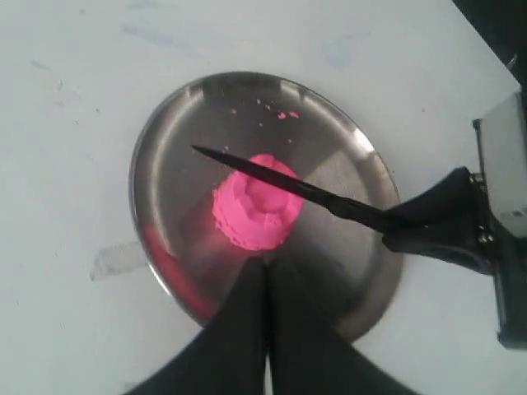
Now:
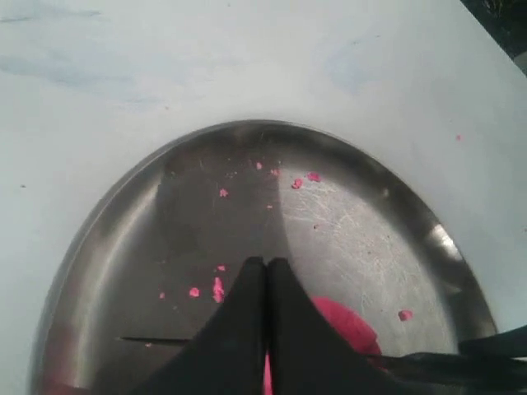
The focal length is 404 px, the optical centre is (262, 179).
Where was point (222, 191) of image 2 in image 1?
[235, 111]
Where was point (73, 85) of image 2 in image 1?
[162, 48]
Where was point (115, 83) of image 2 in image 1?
[184, 49]
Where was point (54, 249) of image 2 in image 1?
[145, 120]
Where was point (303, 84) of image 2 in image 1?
[303, 63]
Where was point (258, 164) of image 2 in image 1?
[260, 102]
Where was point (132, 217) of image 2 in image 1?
[183, 111]
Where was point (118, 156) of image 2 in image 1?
[180, 85]
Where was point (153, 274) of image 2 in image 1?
[190, 140]
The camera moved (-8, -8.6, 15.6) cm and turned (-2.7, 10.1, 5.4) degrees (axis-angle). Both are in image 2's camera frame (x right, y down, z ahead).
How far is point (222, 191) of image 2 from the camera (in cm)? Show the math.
Match in image 1: (235, 111)
Lens distortion: small
Corrected for the turn = (235, 111) rotated by (2.7, -10.1, -5.4) degrees = (154, 95)
Disparity in y = 95 - 191 = -96 px
Pixels from centre = 95 - 179 = -84 px
Depth = (focal length × move down - pixels from centre × move ahead) / disparity = (404 × (-8.6) - (-84) × 15.6) / (-96) = (-3474.4 - (-1310.4)) / (-96) = -2164 / (-96) = 22.5 cm
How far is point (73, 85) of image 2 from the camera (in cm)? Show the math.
Match in image 1: (162, 48)
Lens distortion: small
Corrected for the turn = (162, 48) rotated by (2.7, -10.1, -5.4) degrees = (65, 32)
Disparity in y = 32 - 85 = -53 px
Pixels from centre = 32 - 179 = -147 px
Depth = (focal length × move down - pixels from centre × move ahead) / disparity = (404 × (-8.6) - (-147) × 15.6) / (-53) = (-3474.4 - (-2293.2)) / (-53) = -1181.2 / (-53) = 22.3 cm
